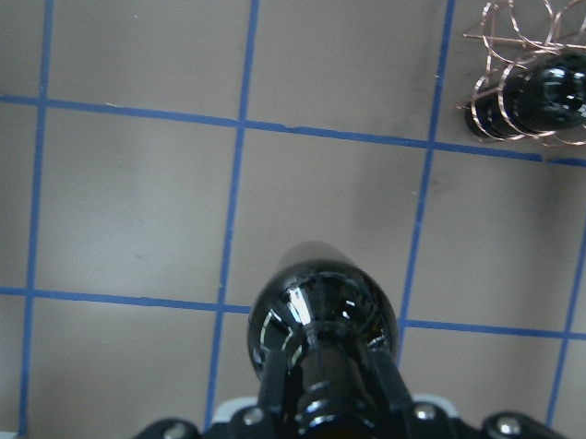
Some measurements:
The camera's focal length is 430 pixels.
Q1. Estimate the true distance between the spot at 164,133 and the spot at 43,96. Measure in inches. Answer in JSON.
A1. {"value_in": 5.8}

Q2. What's the camera depth reading for the spot at 131,295? Measure in inches. Answer in JSON.
A2. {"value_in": 21.7}

Q3. Measure the spot at 131,295 to the spot at 198,132, straight line. Measure in inches. Answer in JSON.
A3. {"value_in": 8.9}

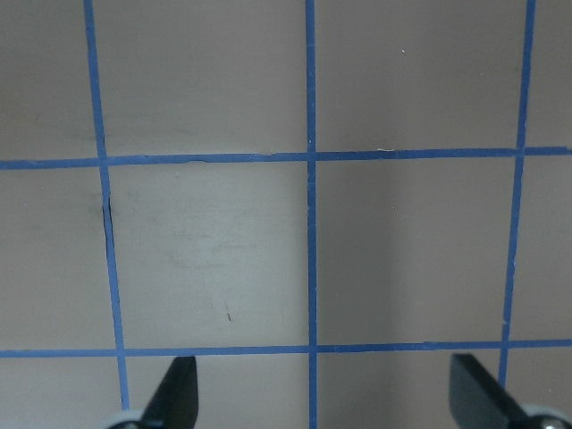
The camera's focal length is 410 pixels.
Q4. Estimate the true distance between the spot at 258,91 and the spot at 430,79. Measure in inches. Answer in JSON.
A4. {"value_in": 7.6}

Q5. What's the camera depth reading for the spot at 177,71? Measure in inches. Answer in JSON.
A5. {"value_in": 18.1}

Q6. Measure the spot at 177,71 to the spot at 333,121, straight line. Measure in inches. Answer in JSON.
A6. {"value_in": 7.2}

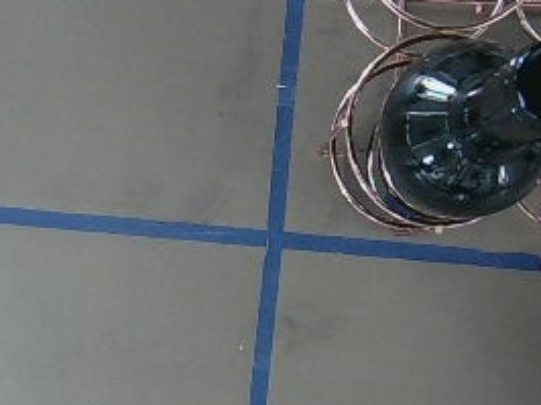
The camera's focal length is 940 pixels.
Q7. Estimate the true distance between the spot at 53,241 and the spot at 232,125. Measure in inches. Answer in JSON.
A7. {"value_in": 4.8}

Q8. What's the camera depth reading for the spot at 218,344? Measure in inches. Answer in JSON.
A8. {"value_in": 21.2}

Q9. Measure the spot at 310,149 to the spot at 472,102, straight line. Measure in inches. Answer in JSON.
A9. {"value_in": 7.8}

